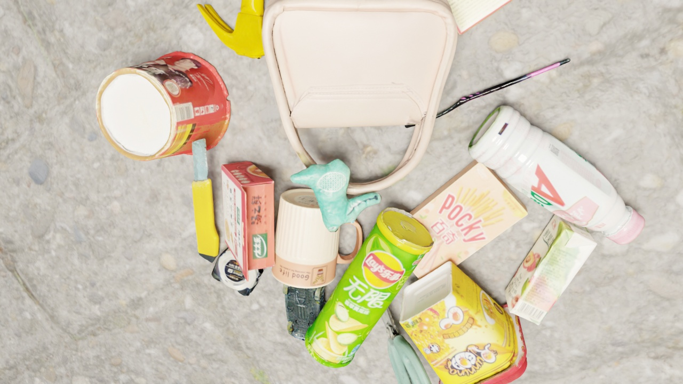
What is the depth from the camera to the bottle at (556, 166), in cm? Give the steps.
Edge pixels: (480, 124), (638, 234)
True size across the line of sight ≈ 20.9 cm
Size in pixels = sqrt((638 - 480)^2 + (234 - 124)^2) = 193 px
Focal length ≈ 490 px
Depth = focal length * true size / size in pixels = 490 * 20.9 / 193 = 53.1 cm
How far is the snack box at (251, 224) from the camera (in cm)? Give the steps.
Edge pixels: (242, 161), (246, 274)
True size across the line of sight ≈ 14.3 cm
Size in pixels = sqrt((246 - 242)^2 + (274 - 161)^2) = 113 px
Depth = focal length * true size / size in pixels = 490 * 14.3 / 113 = 62.0 cm
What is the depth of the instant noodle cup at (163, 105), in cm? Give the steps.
Edge pixels: (95, 107), (231, 108)
True size across the line of sight ≈ 17.0 cm
Size in pixels = sqrt((231 - 95)^2 + (108 - 107)^2) = 136 px
Depth = focal length * true size / size in pixels = 490 * 17.0 / 136 = 61.2 cm
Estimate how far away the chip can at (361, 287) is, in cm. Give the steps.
Edge pixels: (415, 218), (315, 359)
True size across the line of sight ≈ 21.3 cm
Size in pixels = sqrt((415 - 315)^2 + (359 - 218)^2) = 173 px
Depth = focal length * true size / size in pixels = 490 * 21.3 / 173 = 60.3 cm
